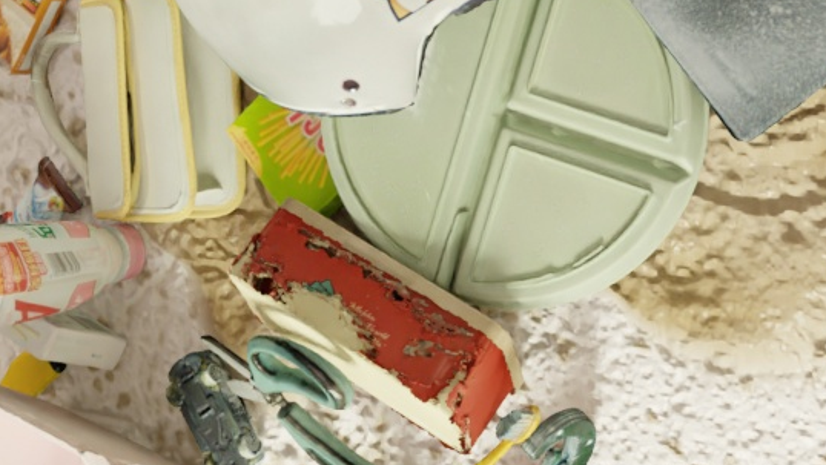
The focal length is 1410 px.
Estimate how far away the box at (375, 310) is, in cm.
82.3
